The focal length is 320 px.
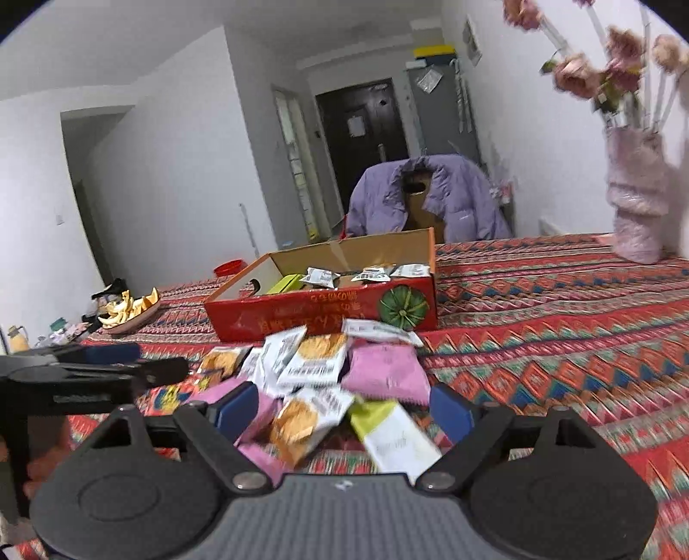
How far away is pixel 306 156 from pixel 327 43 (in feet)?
5.470

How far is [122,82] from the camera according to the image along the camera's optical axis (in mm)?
2145

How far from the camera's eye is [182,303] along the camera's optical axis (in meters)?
0.707

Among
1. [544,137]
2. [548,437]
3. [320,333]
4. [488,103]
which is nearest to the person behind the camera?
[548,437]

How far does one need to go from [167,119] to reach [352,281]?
327.9cm

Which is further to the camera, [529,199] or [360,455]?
[529,199]

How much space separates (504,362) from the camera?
0.288 metres

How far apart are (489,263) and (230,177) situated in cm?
280.9

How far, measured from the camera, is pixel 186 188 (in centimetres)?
282.2

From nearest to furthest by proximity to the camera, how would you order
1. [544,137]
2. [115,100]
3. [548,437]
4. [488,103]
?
1. [548,437]
2. [544,137]
3. [488,103]
4. [115,100]

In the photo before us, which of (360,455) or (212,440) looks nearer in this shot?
(212,440)

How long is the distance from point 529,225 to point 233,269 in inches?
101.50

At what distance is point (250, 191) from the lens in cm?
272.6

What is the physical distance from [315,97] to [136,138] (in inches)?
105.26

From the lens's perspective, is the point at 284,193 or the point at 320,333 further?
the point at 284,193

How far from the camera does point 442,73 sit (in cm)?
221.3

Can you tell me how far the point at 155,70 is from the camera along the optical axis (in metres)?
2.210

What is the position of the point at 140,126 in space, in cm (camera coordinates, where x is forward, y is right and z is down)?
(254.9, -227.1, -204.5)

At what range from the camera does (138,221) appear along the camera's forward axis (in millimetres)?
3138

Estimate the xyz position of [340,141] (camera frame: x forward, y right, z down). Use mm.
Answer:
(4313, -82, -2540)

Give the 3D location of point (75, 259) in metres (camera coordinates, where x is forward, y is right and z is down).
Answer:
(2.028, -2.376, -0.457)

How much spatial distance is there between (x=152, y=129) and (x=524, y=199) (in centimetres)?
348.9

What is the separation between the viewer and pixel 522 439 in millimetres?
78
